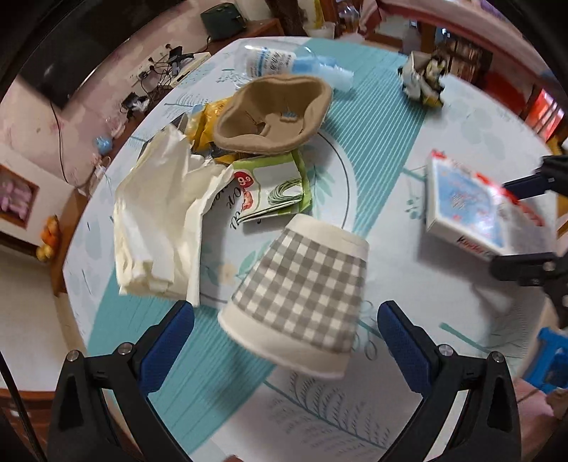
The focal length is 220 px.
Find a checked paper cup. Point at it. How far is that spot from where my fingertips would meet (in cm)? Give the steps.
Where the fingertips would meet: pixel (281, 297), depth ≈ 13.1 cm
Checked paper cup: pixel (293, 311), depth ≈ 13.0 cm
Ahead = object depth − fingertip depth = 13.0 − 13.1 = -0.1 cm
Right of the fingertips ≈ 0.7 cm
Down from the fingertips ≈ 0.9 cm
Total distance = √(ahead² + right² + down²) = √((-0.1)² + 0.7² + 0.9²) = 1.1 cm
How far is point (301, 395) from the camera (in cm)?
14.6
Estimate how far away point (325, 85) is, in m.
0.164
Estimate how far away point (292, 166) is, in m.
0.179
